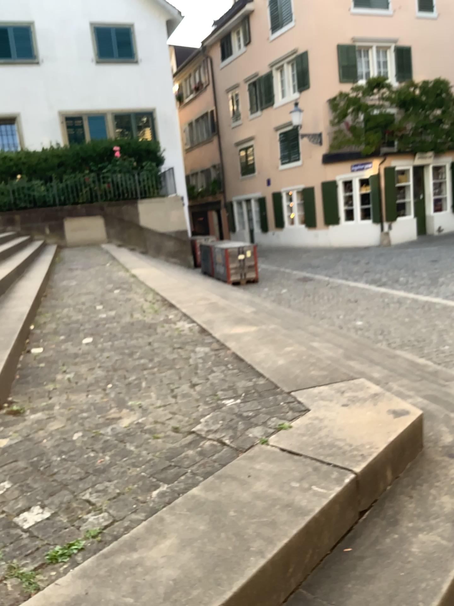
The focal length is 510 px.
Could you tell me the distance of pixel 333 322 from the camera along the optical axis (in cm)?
455

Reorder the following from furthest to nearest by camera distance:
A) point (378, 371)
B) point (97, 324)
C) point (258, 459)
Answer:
point (97, 324) → point (378, 371) → point (258, 459)

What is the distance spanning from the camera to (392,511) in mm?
1468

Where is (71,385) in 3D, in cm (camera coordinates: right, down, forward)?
(-71, 41, 234)

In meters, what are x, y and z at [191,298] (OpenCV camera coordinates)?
(-0.27, 0.02, 4.04)

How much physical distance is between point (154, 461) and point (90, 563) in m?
0.45

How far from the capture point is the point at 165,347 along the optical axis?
2826 millimetres

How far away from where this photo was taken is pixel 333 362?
2.31m

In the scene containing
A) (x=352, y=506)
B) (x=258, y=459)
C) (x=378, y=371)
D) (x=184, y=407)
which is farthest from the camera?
(x=378, y=371)

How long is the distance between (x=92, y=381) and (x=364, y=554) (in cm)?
148

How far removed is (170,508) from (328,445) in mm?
522

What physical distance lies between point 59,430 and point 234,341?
45.0 inches

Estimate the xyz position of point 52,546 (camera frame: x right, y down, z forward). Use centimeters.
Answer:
(-43, 62, 125)

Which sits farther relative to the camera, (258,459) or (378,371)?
(378,371)

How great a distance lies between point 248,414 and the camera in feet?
6.08

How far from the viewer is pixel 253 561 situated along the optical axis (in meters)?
1.12

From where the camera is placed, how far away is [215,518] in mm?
1277

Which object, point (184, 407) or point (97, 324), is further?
point (97, 324)

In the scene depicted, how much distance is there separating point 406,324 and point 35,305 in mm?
3261

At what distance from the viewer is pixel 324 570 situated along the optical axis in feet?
4.19

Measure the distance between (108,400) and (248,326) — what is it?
3.72 ft

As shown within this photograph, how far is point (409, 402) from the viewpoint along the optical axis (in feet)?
6.11

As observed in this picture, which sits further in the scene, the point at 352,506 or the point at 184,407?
the point at 184,407
